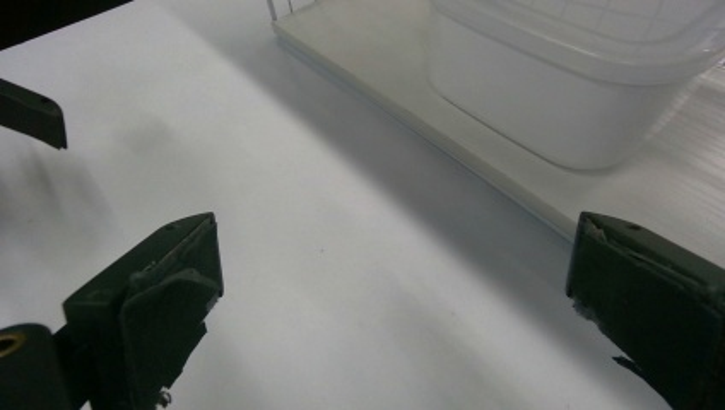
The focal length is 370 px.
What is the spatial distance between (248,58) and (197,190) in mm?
129

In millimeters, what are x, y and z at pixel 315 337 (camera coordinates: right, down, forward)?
(-20, 58, 163)

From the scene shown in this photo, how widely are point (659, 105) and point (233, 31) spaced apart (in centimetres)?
30.3

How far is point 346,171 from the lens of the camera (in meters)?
0.216

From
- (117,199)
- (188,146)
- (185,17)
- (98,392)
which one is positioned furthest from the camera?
(185,17)

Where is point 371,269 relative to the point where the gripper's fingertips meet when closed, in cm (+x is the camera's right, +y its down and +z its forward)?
(-0.4, 2.5, 6.7)

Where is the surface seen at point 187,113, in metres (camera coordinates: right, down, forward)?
(-0.122, -0.064, 0.259)

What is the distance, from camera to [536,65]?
0.152 m

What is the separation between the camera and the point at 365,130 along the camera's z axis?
0.766 ft

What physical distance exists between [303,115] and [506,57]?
133 mm

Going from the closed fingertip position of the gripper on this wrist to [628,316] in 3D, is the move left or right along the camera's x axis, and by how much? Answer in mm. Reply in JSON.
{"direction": "right", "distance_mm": 46}

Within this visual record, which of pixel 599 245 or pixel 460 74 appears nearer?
pixel 599 245

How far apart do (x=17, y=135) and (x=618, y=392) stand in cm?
37.9

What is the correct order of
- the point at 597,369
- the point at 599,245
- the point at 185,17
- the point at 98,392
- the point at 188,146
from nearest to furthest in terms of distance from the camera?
1. the point at 98,392
2. the point at 599,245
3. the point at 597,369
4. the point at 188,146
5. the point at 185,17

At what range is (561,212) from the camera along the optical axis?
0.550ft

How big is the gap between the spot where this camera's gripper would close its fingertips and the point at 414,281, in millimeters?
70

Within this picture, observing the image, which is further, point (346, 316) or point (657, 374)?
point (346, 316)

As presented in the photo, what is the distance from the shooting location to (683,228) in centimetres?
15.8

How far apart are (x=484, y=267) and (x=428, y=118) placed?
89mm

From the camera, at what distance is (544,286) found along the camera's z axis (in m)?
0.166

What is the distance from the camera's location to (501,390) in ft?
0.475

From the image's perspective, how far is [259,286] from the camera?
0.180m

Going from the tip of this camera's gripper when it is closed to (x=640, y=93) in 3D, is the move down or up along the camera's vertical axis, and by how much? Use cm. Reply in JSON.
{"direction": "up", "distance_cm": 4.8}

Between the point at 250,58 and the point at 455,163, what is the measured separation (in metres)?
0.185

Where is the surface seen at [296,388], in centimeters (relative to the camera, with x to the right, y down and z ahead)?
(-2.7, 7.6, 15.2)

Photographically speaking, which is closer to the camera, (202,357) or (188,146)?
(202,357)

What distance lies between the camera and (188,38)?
1.035ft
